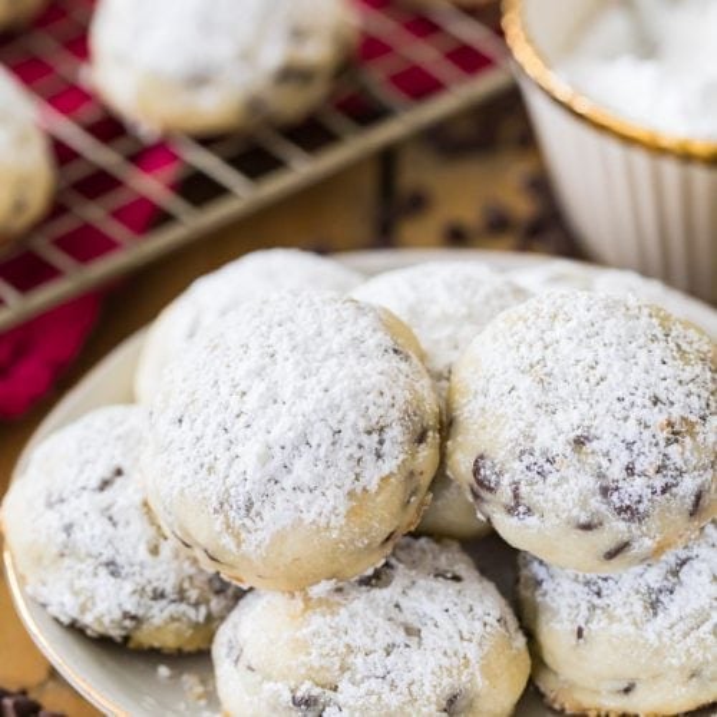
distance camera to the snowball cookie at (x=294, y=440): 11 inches
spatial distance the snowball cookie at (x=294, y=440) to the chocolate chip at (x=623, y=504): 2 inches
